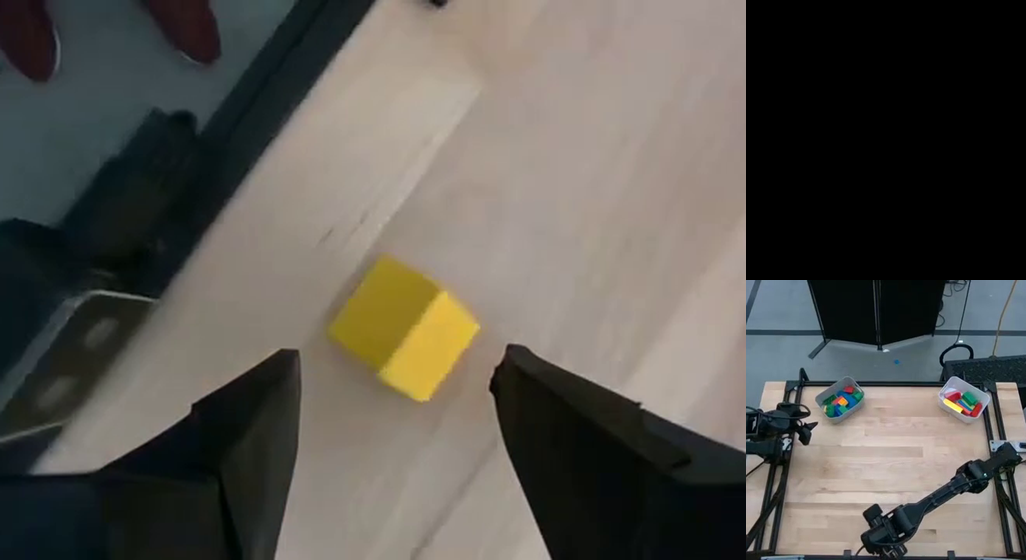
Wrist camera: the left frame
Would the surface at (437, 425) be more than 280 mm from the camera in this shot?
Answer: no
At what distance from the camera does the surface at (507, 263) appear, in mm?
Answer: 164 mm
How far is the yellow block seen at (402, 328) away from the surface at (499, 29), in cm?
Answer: 11 cm
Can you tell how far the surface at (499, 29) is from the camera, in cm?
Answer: 17 cm
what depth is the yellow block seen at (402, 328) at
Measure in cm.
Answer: 14 cm
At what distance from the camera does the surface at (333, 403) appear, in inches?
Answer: 6 in
